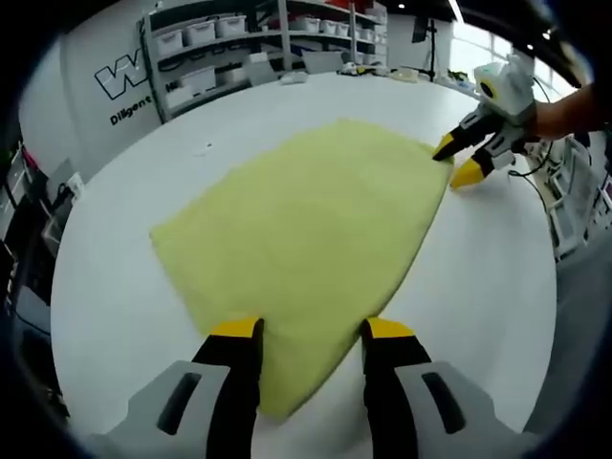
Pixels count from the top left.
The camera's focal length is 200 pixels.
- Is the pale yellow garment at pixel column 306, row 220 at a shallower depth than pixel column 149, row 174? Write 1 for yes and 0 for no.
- 1
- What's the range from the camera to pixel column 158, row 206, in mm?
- Estimated at 223 mm.
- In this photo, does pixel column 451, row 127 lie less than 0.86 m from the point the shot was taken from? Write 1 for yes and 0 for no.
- 1
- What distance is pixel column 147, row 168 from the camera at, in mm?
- Depth: 318 mm.
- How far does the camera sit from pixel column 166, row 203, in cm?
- 22.4 cm.
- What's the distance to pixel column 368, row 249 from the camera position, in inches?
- 6.1 in.
